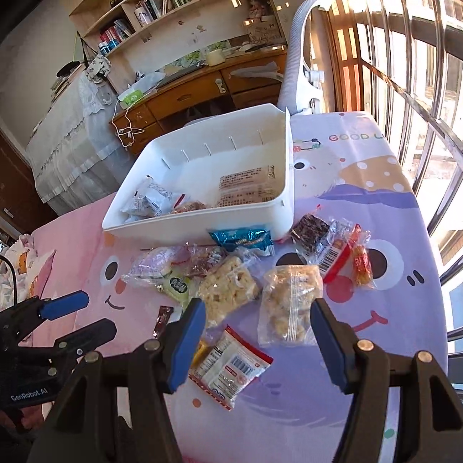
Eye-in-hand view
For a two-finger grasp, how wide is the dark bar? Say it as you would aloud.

Thirty-eight millimetres.

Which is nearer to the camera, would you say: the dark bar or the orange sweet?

The orange sweet.

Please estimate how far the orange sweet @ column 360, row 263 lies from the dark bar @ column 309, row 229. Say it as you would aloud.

Seventy-six millimetres.

